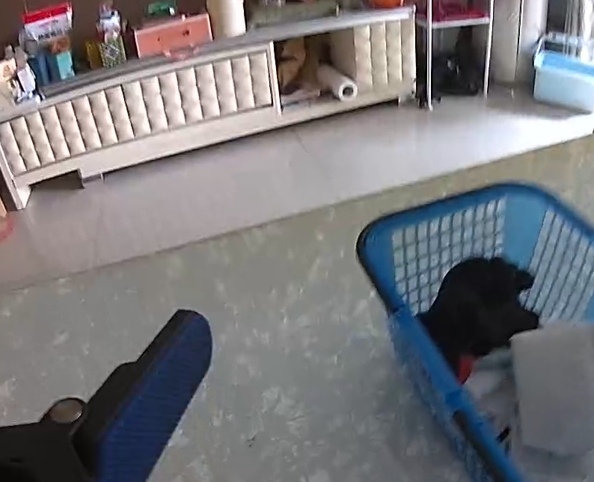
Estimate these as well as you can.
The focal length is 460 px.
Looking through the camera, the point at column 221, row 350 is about 44.2 cm away.
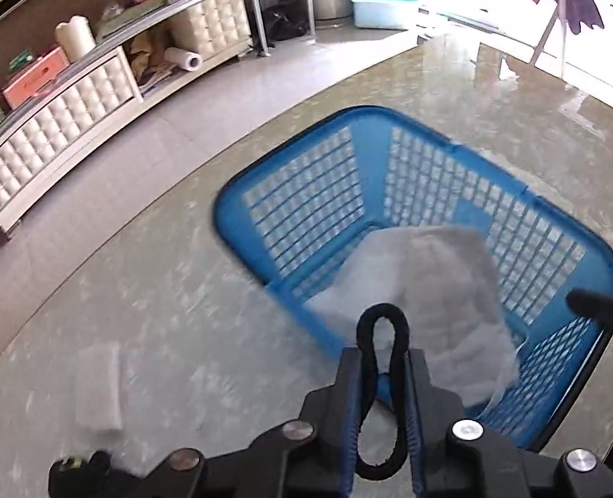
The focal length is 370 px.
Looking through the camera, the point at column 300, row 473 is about 6.9 cm away.
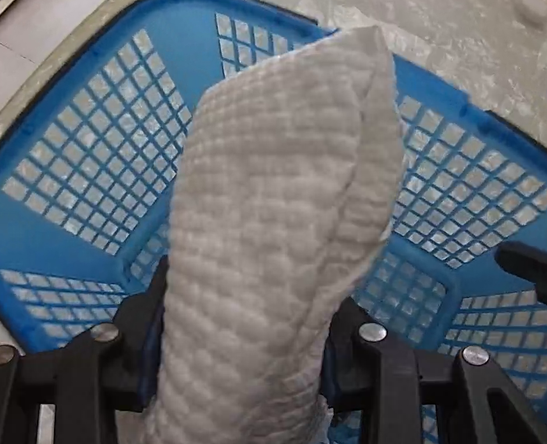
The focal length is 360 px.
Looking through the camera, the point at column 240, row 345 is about 6.8 cm away.
